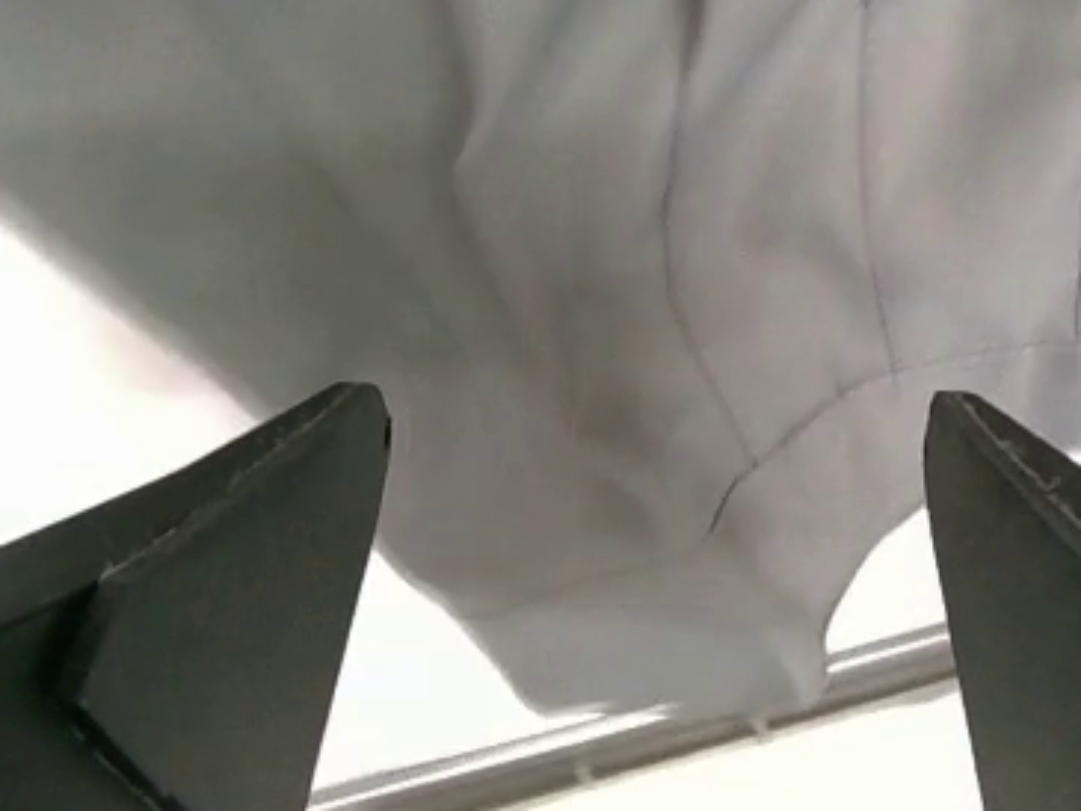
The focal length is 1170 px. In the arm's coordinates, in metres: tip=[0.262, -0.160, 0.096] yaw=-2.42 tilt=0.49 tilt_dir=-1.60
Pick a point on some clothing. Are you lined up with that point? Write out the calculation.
Clothing: at (804, 7)
Going straight down, the gripper lands at: (512, 155)
Offset right in the image ≈ 0.057 m
Offset up in the image ≈ 0.023 m
Image right, in the arm's axes = (cos(yaw), sin(yaw)) = (cos(-2.42), sin(-2.42)) = (-0.751, -0.661)
Image up, in the arm's axes = (-sin(yaw), cos(yaw)) = (0.661, -0.751)
Move = offset right × image right + offset up × image up = 0.057 × (-0.751, -0.661) + 0.023 × (0.661, -0.751) = (-0.028, -0.055) m
Goal = tip + move = (0.262, -0.160) + (-0.028, -0.055) = (0.234, -0.215) m
Distance to move = √((-0.028)² + (-0.055)²) = 0.062 m
Lined up (within 0.02 m)? 0.062 ≥ 0.02, so no
